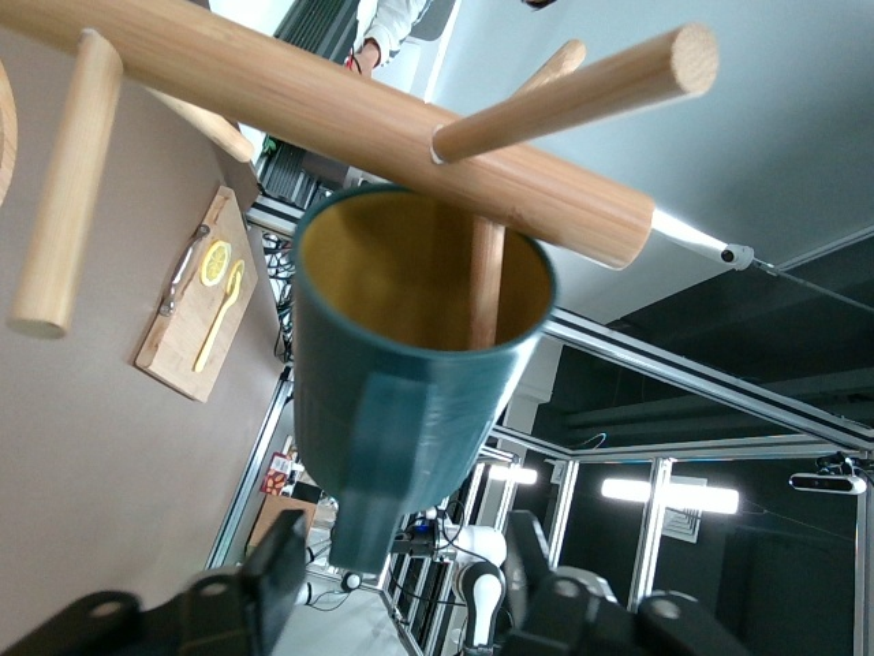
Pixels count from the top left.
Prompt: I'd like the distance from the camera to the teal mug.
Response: Depth: 144mm.

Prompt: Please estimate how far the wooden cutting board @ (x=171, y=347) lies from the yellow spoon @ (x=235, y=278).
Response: approx 186mm

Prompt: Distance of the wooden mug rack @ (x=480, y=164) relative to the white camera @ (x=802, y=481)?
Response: It's about 1182mm.

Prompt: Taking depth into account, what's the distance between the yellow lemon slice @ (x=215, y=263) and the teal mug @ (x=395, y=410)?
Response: I get 595mm.

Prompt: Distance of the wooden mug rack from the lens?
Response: That's 143mm.

